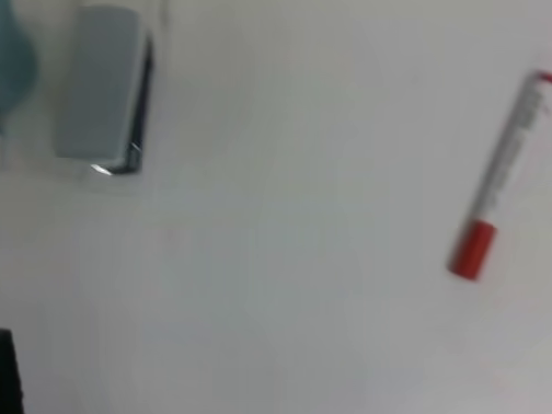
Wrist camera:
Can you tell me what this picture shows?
A blurry view of a pale, whitish surface with a red-capped marker on the right, a grey block-like object with a dark side at the upper left, and part of a bluish-teal object at the left edge.
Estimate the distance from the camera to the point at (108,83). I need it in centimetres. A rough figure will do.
37 centimetres
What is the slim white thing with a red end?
A marker
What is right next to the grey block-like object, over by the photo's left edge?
A rounded bluish-teal object, only partly in view, is next to it.
